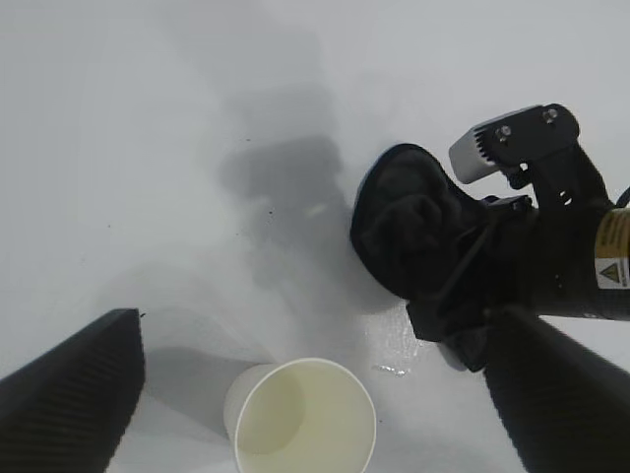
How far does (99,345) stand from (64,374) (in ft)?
0.039

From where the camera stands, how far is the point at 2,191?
27.7 centimetres

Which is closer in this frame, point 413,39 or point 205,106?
point 205,106

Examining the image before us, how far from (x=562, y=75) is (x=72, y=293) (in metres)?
0.428

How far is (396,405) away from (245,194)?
174 millimetres

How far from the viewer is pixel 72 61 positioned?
0.305m

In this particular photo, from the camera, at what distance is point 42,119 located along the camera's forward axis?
0.292 meters

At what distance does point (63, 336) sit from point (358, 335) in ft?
0.585

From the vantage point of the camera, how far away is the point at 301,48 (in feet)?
1.206

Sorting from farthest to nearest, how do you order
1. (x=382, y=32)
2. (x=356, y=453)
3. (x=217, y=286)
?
(x=382, y=32) > (x=217, y=286) > (x=356, y=453)

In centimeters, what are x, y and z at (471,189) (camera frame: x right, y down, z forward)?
(11.7, -2.5, 39.9)

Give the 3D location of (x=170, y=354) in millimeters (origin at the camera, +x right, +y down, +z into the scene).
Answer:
(-87, 77, 296)

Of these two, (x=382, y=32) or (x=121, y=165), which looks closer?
(x=121, y=165)

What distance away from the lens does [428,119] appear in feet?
1.305

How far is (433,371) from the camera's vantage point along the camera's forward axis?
360mm

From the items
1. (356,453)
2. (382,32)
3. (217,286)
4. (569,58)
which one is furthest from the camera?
(569,58)

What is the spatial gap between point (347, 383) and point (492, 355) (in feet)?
0.559

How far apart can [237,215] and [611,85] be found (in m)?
0.376

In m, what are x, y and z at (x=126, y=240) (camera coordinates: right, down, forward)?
(-0.114, 0.011, 0.297)

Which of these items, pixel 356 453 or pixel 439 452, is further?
pixel 439 452

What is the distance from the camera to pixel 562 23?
0.467 meters

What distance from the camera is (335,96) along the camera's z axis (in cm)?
37.1

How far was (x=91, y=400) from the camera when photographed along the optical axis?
0.098m
